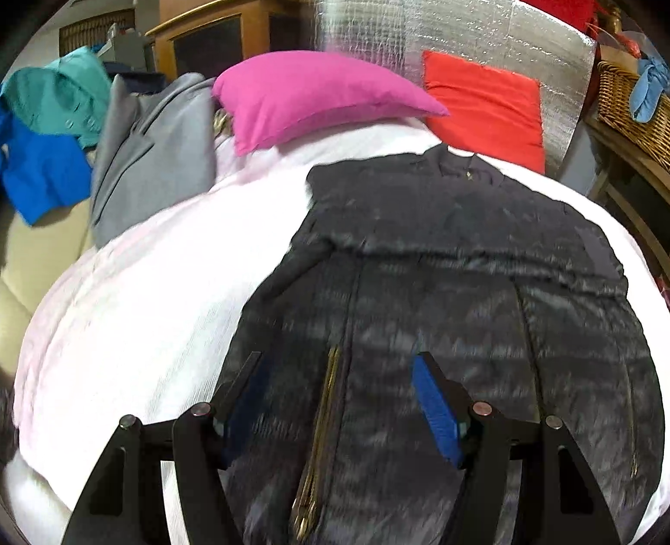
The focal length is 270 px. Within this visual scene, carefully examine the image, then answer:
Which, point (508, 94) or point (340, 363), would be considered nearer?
point (340, 363)

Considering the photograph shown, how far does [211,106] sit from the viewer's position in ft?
1.364

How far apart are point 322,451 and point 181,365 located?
137 millimetres

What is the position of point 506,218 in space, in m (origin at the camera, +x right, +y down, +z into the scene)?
(0.197, -0.065, 0.255)

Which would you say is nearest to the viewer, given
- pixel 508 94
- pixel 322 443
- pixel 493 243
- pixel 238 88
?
pixel 322 443

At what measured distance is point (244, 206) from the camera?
346 mm

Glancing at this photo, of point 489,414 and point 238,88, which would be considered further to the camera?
point 238,88

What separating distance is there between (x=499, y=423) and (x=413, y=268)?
0.191 meters

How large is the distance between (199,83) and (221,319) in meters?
0.563

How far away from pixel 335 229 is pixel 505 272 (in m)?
0.175

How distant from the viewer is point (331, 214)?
25.7 centimetres

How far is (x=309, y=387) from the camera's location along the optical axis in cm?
16.8

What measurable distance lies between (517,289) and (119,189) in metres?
0.611

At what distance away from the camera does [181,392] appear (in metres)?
0.173

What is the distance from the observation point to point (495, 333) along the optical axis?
190mm

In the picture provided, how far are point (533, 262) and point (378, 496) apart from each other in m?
0.246

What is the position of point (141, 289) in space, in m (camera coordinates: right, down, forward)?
(-0.227, 0.017, 0.250)

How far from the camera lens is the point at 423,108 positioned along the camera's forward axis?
38.8 cm

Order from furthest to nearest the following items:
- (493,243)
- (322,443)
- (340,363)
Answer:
(493,243) → (340,363) → (322,443)

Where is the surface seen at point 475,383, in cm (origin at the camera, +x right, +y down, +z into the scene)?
(10.4, 8.0, 16.3)

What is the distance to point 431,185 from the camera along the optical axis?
1.015ft

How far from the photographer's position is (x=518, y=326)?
7.62 inches
